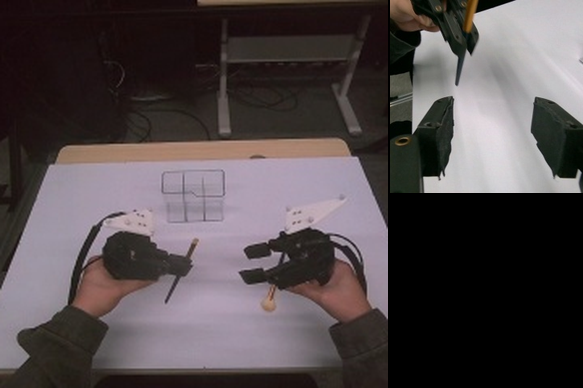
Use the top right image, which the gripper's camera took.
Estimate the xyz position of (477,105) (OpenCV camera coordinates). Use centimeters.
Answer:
(-1.5, 1.5, 28.6)

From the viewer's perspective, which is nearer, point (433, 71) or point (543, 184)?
point (543, 184)

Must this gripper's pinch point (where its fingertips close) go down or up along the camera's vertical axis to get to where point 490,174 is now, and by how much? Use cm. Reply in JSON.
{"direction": "down", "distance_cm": 8.8}

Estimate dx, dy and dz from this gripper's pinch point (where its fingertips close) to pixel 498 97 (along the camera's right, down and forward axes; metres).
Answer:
(0.017, -0.005, 0.176)

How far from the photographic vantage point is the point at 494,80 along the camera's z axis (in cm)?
31.8

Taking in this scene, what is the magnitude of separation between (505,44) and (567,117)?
33.3 cm

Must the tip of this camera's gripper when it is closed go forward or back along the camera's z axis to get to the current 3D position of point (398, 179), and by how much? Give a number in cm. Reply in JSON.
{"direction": "back", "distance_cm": 6.5}

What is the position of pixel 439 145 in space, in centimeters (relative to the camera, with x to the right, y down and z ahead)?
(-1.9, 2.0, 7.1)

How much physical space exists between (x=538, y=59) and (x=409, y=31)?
0.788ft

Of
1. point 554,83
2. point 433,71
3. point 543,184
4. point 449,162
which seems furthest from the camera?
point 433,71

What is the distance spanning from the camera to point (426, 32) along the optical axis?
1.629 feet

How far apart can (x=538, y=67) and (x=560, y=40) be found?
93 millimetres

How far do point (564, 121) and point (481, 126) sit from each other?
190 mm

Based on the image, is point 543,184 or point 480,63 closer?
point 543,184

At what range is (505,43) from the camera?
391 millimetres

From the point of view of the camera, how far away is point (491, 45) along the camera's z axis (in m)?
0.40

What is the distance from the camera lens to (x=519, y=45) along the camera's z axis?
1.235 feet

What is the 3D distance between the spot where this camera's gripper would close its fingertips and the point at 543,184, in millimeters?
135

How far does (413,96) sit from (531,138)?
227 mm

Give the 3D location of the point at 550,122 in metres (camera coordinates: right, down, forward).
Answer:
(0.030, 0.012, 0.083)

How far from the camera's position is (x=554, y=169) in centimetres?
8.0

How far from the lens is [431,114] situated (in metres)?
0.08

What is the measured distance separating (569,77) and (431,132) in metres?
0.27

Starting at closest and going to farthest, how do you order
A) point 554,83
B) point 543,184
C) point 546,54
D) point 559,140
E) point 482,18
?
1. point 559,140
2. point 543,184
3. point 554,83
4. point 546,54
5. point 482,18

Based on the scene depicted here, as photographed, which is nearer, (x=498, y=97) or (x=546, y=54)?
(x=498, y=97)

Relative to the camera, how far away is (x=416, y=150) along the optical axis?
59 millimetres

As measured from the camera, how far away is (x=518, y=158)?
0.712 ft
